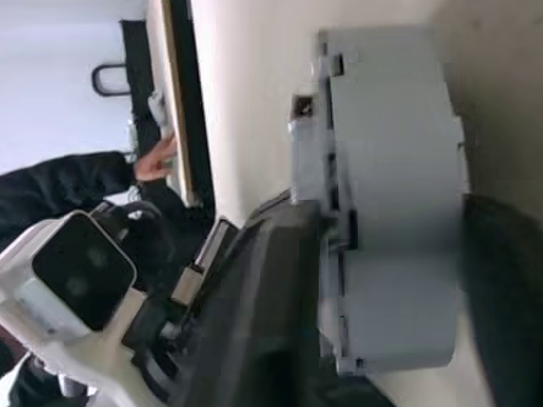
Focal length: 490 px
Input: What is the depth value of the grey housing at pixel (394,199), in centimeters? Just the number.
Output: 8.9
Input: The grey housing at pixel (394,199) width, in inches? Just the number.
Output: 1.1
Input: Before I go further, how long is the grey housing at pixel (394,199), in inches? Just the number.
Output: 3.1
